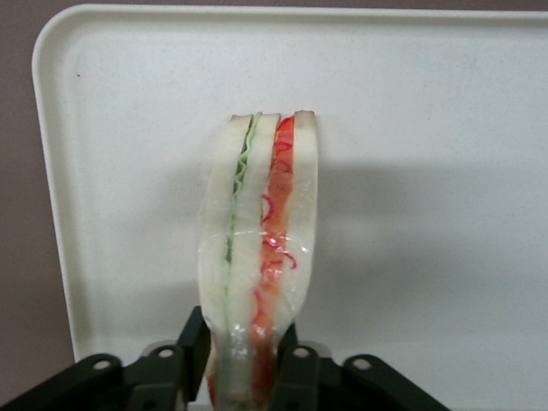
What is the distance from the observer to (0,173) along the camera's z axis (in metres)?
0.204

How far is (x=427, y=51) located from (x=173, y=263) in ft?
0.614

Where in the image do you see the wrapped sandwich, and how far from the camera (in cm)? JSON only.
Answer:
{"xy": [259, 245], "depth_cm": 14.6}

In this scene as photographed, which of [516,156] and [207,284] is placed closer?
[207,284]

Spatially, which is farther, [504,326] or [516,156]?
[504,326]

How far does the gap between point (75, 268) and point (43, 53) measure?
12.2 cm

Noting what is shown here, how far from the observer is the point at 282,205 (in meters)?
0.156

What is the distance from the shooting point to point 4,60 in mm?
190

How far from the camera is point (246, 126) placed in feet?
0.609

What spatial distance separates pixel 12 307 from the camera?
224 mm

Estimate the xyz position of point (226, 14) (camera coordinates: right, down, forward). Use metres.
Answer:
(-0.025, -0.099, 0.182)

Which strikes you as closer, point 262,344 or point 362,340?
point 262,344

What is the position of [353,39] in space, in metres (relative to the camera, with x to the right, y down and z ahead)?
(0.042, -0.088, 0.186)

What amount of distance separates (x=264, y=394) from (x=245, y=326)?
0.024m

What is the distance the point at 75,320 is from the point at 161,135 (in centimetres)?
13.1

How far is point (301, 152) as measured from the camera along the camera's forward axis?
0.174m

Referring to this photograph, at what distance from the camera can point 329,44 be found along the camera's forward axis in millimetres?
187

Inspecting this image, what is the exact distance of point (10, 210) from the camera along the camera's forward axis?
20.9 centimetres
